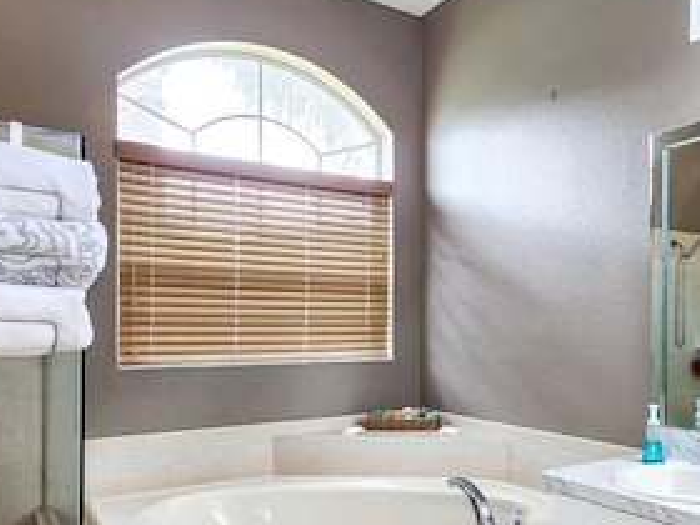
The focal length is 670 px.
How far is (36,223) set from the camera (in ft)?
5.80

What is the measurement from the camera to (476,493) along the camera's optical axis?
220 cm

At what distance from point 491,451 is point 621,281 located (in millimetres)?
1014

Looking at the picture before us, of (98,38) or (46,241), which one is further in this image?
(98,38)

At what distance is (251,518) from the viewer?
2.87 meters

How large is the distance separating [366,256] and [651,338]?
1691 millimetres

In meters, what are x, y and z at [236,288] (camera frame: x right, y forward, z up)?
(-0.47, 3.32, -0.15)

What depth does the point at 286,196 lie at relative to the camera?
3444 mm

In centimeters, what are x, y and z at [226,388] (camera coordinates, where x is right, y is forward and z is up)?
(-51, 321, -59)

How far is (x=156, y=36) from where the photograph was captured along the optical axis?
331cm

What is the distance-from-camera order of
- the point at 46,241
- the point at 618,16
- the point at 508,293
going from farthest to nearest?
the point at 508,293, the point at 618,16, the point at 46,241

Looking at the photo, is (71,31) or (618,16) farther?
(71,31)

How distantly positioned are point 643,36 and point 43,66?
229cm

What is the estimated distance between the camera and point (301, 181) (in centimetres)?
346

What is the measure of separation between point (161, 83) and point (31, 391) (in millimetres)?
1814

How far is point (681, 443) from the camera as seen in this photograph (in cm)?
200

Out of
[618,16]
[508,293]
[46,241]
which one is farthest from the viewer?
[508,293]

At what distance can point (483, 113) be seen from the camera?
10.6 feet

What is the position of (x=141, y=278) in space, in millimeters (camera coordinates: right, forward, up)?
(-821, 3181, -105)

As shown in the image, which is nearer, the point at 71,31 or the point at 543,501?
the point at 543,501

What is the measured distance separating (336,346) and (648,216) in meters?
1.72

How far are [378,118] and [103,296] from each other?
5.05 feet

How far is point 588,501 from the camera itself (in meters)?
1.68
